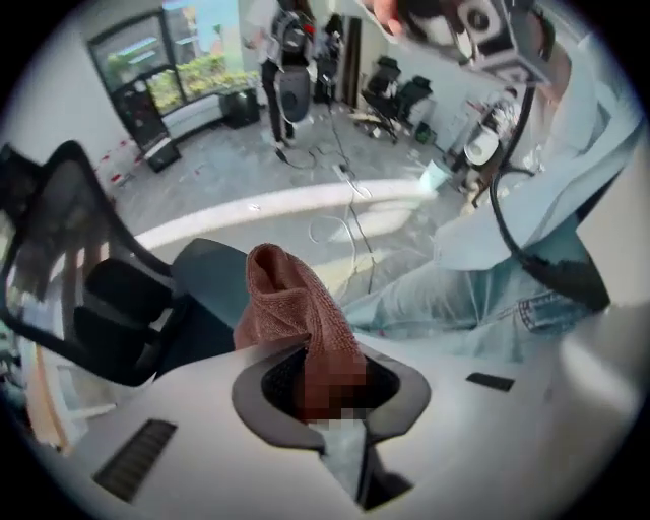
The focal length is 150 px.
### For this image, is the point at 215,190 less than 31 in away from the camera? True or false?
false

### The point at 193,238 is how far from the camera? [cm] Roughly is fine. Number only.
94

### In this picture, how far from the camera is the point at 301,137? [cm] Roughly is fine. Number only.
157

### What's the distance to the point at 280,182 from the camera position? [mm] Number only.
1233

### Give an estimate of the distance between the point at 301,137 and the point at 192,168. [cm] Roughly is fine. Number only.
130

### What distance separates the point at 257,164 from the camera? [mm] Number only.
1299

